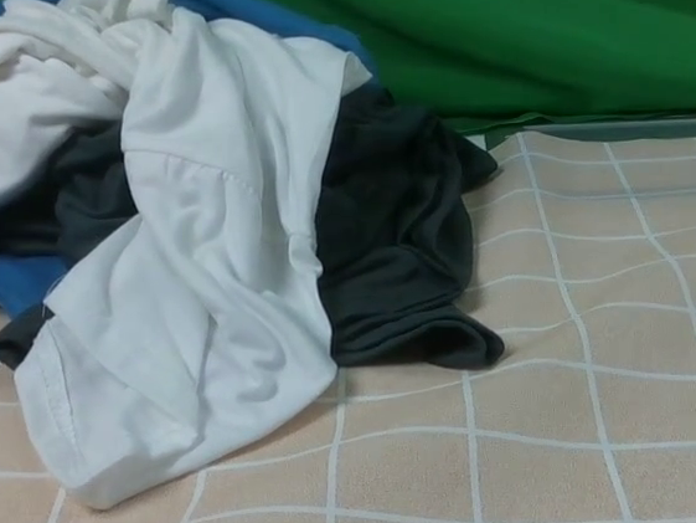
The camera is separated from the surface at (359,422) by 412 millimetres.
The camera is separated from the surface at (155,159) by 479 millimetres.
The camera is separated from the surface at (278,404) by 417 millimetres.
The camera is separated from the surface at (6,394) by 446 millimetres.
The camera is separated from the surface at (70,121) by 520 millimetres.
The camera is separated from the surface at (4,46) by 533 millimetres.
